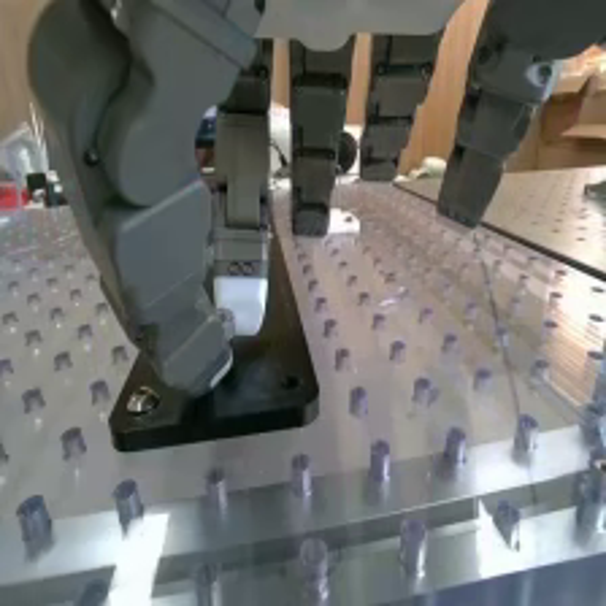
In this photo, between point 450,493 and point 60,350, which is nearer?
point 450,493

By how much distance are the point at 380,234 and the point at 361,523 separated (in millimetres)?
244

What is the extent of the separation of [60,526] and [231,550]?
0.048m

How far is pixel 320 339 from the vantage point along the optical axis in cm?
17.6

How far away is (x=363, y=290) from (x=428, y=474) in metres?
0.119

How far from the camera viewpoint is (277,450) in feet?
0.391

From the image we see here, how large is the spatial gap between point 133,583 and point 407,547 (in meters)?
0.066

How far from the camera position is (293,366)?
14.2cm

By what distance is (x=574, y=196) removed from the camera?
1.367 feet

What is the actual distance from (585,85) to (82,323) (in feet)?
11.439

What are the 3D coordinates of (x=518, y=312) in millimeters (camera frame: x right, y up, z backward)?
(108, -4, -189)

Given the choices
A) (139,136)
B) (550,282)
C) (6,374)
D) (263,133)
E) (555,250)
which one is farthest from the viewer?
(555,250)

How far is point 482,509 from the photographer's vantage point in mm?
99

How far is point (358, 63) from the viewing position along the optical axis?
8.473 feet

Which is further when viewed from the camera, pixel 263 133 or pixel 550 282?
pixel 550 282

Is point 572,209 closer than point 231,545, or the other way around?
point 231,545

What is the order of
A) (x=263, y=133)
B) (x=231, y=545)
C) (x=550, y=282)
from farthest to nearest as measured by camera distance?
(x=550, y=282)
(x=263, y=133)
(x=231, y=545)

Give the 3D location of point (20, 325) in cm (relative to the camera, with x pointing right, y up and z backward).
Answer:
(-15.7, -1.0, -20.1)

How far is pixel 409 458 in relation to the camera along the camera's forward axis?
115mm

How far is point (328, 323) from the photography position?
0.184 meters

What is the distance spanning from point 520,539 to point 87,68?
0.121m

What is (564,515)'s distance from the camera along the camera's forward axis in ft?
0.318

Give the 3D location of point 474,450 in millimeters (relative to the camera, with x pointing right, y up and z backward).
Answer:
(53, -35, -116)
